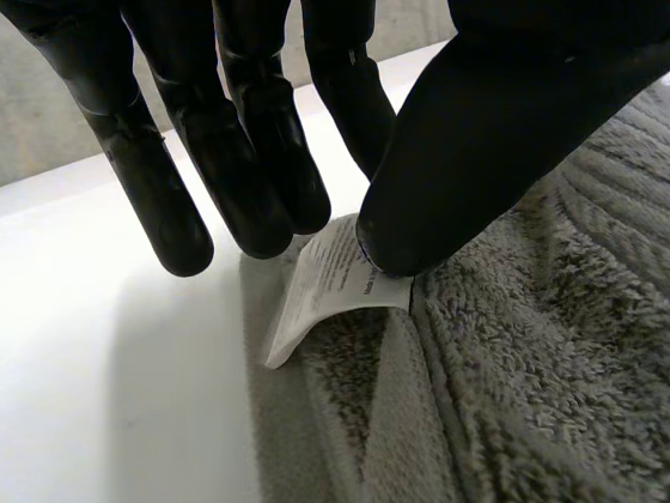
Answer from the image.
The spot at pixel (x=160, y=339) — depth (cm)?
17.8 centimeters

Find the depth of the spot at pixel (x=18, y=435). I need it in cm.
15.1 centimeters

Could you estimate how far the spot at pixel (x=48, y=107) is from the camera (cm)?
47.6 centimeters

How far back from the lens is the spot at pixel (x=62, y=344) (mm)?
190 millimeters

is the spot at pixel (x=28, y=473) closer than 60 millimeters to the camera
Nope

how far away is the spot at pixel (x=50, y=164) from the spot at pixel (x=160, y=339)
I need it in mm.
419 millimeters

